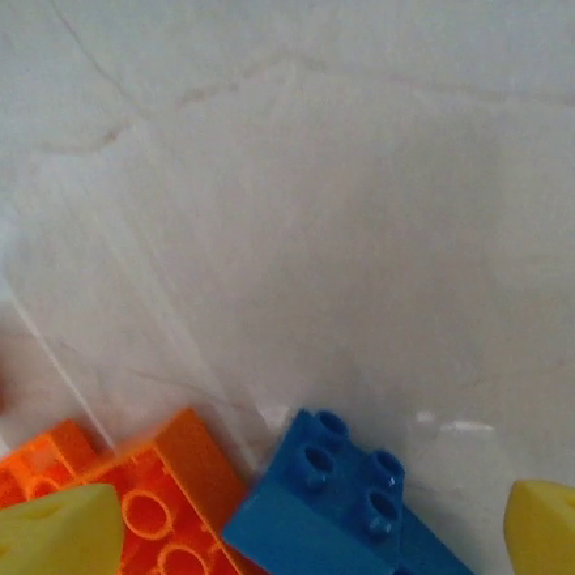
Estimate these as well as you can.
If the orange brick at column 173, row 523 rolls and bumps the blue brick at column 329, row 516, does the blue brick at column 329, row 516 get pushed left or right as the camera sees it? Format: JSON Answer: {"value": "right"}
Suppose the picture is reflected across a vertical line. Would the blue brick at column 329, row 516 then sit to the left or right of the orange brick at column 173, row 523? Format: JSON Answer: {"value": "left"}
